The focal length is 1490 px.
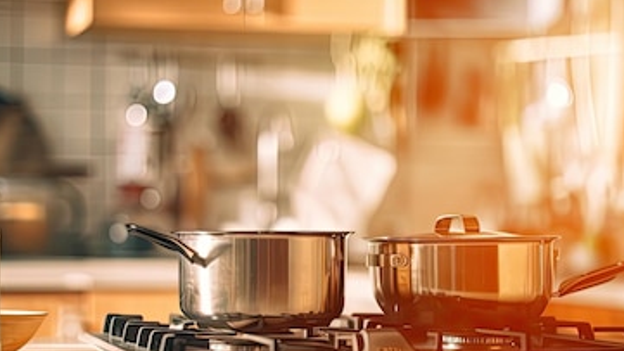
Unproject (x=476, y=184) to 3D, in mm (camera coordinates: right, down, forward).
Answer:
(484, 26, 4397)

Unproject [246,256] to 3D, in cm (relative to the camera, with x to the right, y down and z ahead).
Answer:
(-7, 9, 165)

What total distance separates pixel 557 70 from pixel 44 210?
1.46m

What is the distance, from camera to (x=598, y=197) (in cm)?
379

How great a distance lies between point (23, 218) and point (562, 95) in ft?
4.91

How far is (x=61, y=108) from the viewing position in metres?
4.23

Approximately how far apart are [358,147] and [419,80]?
0.26 m

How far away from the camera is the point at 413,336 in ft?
5.75

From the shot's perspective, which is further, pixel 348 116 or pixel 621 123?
pixel 348 116

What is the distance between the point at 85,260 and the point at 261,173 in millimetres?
687

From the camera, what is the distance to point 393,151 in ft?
14.2

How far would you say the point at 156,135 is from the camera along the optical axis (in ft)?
13.8

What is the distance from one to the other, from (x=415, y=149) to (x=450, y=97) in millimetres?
185

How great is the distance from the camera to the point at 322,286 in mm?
1683

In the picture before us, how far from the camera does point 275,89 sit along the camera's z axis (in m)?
4.34

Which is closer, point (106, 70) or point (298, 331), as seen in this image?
point (298, 331)

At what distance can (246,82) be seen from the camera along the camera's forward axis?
4325mm

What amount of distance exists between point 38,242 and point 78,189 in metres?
0.23

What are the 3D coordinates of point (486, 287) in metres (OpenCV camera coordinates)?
(0.20, 0.13, 1.68)

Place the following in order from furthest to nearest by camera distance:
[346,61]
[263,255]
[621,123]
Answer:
[346,61] → [621,123] → [263,255]

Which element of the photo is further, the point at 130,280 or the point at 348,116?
the point at 348,116

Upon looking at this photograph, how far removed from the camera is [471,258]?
5.52 ft

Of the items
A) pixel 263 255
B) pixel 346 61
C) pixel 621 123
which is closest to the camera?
pixel 263 255
